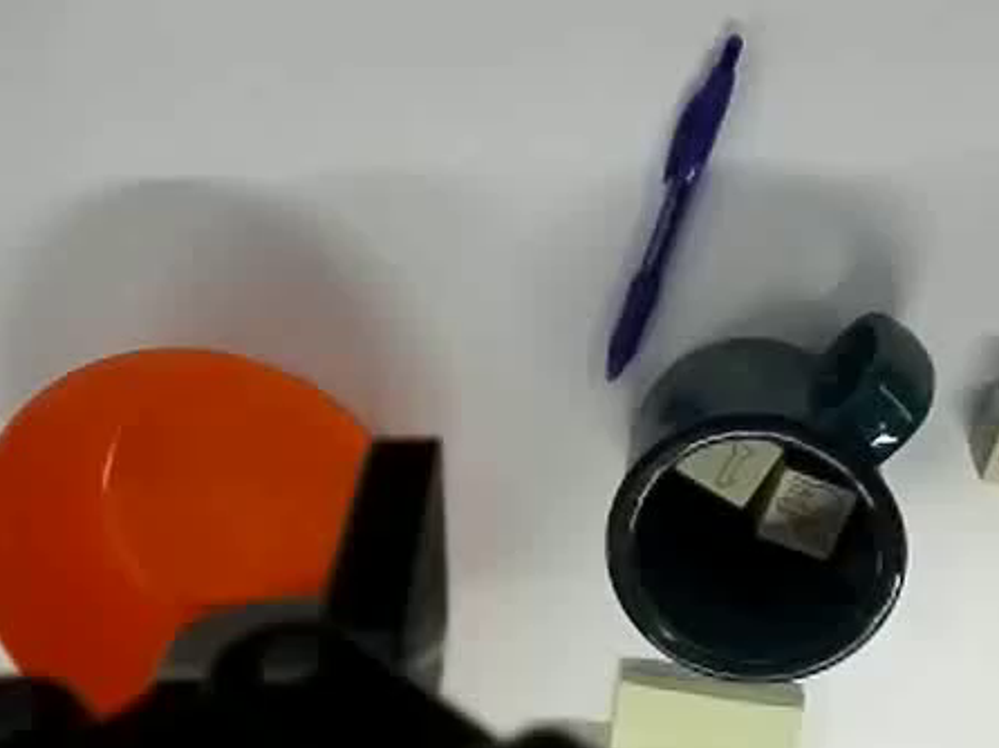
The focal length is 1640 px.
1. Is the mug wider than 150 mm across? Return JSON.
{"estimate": false}
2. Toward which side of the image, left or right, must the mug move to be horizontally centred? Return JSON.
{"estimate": "left"}
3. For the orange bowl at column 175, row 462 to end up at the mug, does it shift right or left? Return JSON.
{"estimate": "right"}
